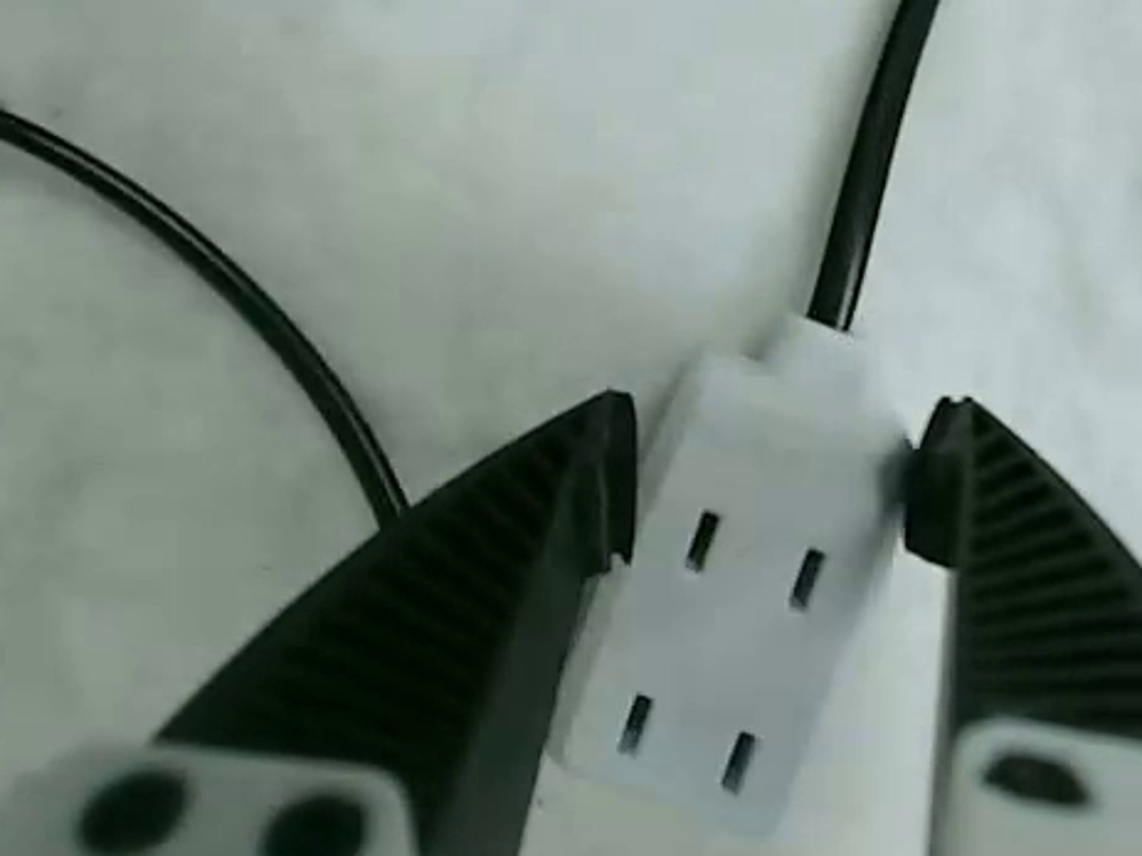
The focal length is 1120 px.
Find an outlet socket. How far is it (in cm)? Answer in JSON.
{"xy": [738, 625], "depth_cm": 13.0}
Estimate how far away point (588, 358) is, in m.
0.13
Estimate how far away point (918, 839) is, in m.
0.15
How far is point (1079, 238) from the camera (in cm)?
12.6
